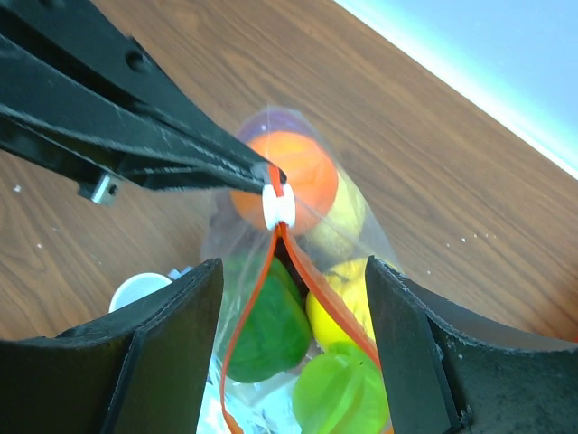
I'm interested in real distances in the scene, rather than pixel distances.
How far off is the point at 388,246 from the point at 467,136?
0.550ft

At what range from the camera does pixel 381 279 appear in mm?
123

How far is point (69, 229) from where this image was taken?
0.44m

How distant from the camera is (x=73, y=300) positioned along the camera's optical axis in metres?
0.42

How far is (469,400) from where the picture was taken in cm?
6.2

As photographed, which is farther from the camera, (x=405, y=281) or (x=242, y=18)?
(x=242, y=18)

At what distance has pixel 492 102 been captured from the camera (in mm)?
432

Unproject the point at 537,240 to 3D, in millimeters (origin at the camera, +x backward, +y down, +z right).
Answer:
(-392, 21, 270)

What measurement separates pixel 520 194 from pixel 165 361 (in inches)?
17.23

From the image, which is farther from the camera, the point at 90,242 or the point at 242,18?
the point at 242,18

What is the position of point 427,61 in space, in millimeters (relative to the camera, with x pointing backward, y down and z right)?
(-453, -206, 169)

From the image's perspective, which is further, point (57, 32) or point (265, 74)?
point (265, 74)

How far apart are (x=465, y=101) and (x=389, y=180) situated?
14.2 centimetres

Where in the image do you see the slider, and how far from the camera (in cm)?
(278, 207), 15.8 cm

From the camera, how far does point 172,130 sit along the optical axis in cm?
15.2

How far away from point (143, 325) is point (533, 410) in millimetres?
74

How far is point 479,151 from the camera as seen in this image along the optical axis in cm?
42.2

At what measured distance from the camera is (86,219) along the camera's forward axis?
0.44m
